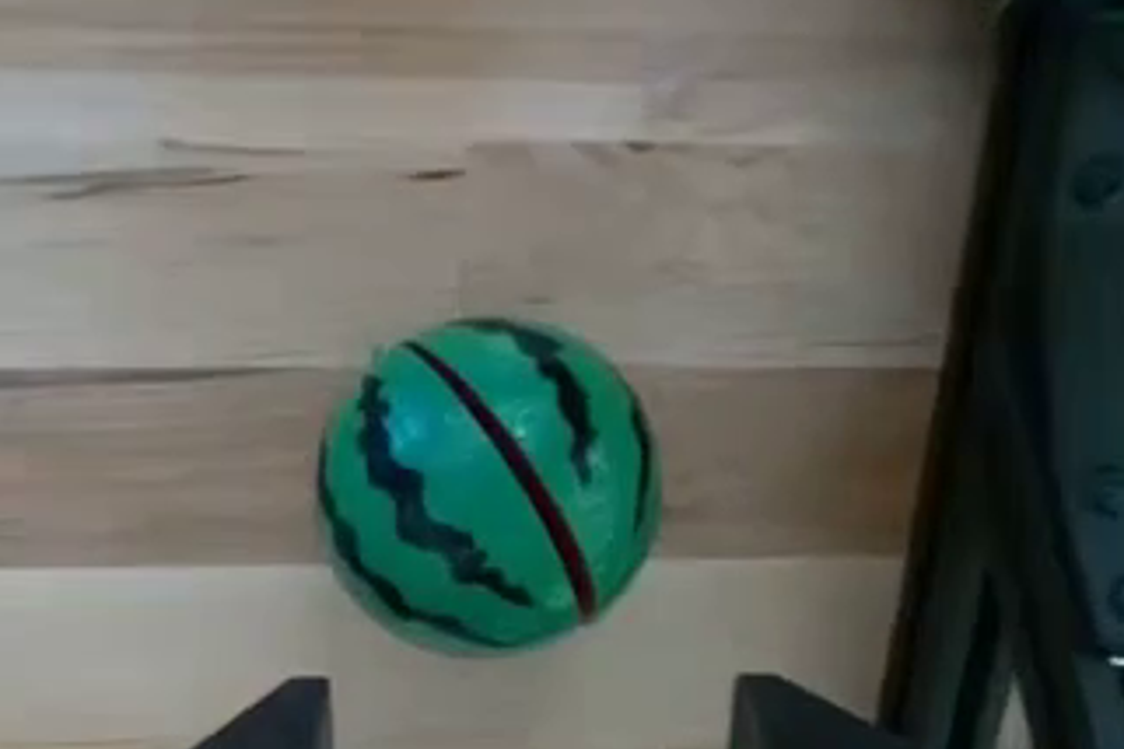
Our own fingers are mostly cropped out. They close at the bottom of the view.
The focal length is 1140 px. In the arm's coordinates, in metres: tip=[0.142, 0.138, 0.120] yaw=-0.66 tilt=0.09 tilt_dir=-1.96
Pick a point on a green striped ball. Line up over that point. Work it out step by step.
Green striped ball: at (488, 481)
Going straight down, the gripper lands at: (493, 437)
Gap right in the image ≈ -0.001 m
Gap up in the image ≈ -0.006 m
Image right, in the arm's axes = (cos(yaw), sin(yaw)) = (cos(-0.66), sin(-0.66)) = (0.790, -0.613)
Image up, in the arm's axes = (-sin(yaw), cos(yaw)) = (0.613, 0.790)
Move = gap right × image right + gap up × image up = -0.001 × (0.790, -0.613) + (-0.006) × (0.613, 0.790) = (-0.004, -0.004) m
New position = tip + move = (0.142, 0.138) + (-0.004, -0.004) = (0.138, 0.134) m
Distance to move = √((-0.004)² + (-0.004)²) = 0.006 m
Lined up before moving (within 0.02 m)? 0.006 < 0.02, so yes
